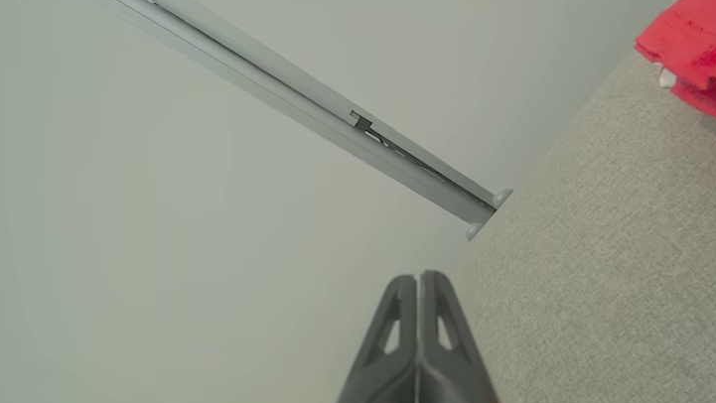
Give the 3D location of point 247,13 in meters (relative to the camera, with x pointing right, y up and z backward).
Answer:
(-0.148, 0.254, -0.706)

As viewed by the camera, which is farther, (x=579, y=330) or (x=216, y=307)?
(x=216, y=307)

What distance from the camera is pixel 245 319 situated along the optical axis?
933 millimetres

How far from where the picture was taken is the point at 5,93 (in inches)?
30.93

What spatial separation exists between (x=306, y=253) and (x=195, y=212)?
0.193 m

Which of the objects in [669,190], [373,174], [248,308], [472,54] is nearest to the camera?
[669,190]

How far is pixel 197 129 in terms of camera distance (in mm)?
786

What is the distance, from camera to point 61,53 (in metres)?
0.753

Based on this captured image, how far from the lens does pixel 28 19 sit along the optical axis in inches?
28.99

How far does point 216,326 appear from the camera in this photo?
943 mm

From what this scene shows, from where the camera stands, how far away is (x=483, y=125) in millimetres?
744

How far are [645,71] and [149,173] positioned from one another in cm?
72.1

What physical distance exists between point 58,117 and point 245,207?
0.990 ft

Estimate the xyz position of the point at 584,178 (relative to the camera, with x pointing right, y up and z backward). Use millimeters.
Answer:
(160, 17, -337)

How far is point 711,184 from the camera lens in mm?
223

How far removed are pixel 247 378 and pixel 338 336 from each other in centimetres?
21.8

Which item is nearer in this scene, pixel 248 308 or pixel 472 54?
pixel 472 54

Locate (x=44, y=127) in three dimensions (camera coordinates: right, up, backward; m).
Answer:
(-0.477, 0.111, -0.804)

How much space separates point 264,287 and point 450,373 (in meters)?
0.857

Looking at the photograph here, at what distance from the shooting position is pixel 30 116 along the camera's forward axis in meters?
0.797

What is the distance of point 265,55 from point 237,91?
0.232ft

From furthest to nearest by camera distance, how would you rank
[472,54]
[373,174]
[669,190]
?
[373,174] → [472,54] → [669,190]

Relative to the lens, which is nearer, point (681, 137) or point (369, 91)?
point (681, 137)
